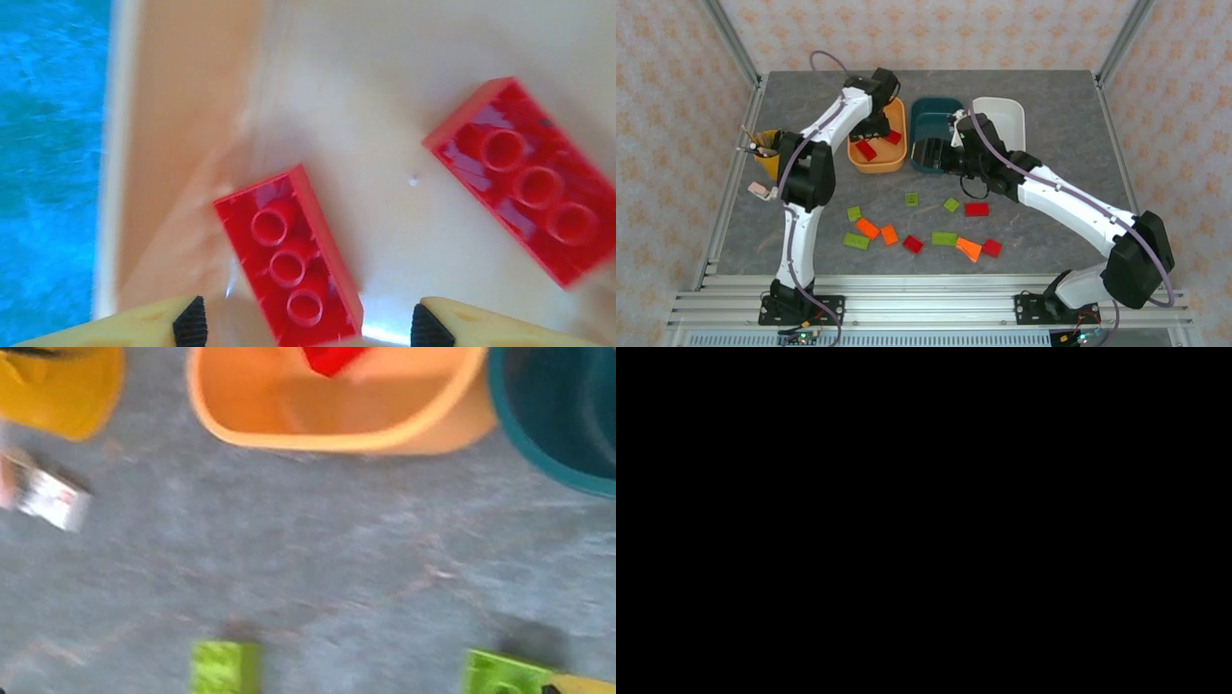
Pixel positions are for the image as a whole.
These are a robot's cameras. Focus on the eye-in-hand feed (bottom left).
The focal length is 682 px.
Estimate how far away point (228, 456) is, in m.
0.42
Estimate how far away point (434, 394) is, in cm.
32.7
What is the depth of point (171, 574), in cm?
42.6
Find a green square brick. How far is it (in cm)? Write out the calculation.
Pixel: (225, 670)
Opposite edges: (189, 671), (260, 676)
Span in pixels = √((260 - 189)² + (676 - 671)²) = 71 px
Actual span ≈ 4.0 cm
Depth = focal length × actual span / span in pixels = 682 × 4.0 / 71 = 38.4 cm
